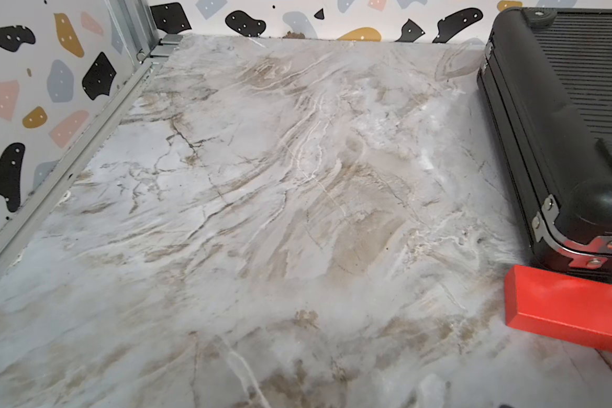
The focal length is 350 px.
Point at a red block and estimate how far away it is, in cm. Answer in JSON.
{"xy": [586, 312], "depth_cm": 16.8}
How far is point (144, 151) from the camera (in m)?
0.277
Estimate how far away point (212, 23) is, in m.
0.429
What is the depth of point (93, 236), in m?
0.224
